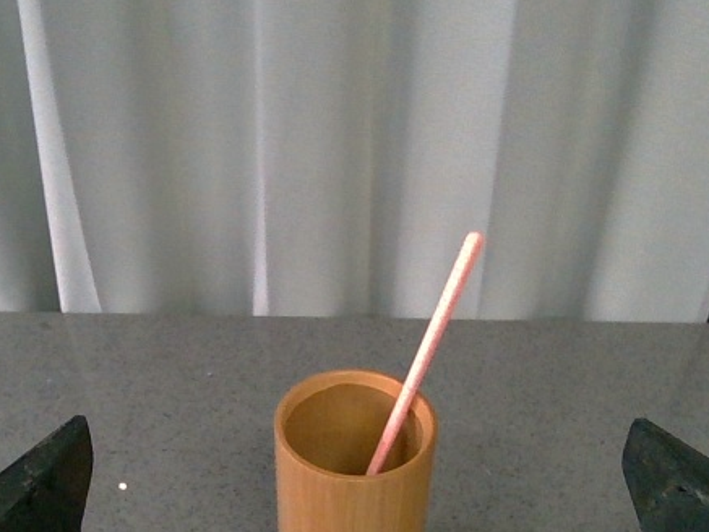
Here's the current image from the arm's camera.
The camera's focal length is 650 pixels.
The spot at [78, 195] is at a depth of 0.57 metres.
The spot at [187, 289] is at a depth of 0.67 metres.
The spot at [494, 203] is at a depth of 0.59 metres.
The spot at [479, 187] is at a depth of 0.58 metres.
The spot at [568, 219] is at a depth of 0.64 metres.
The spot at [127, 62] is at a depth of 0.54 metres.
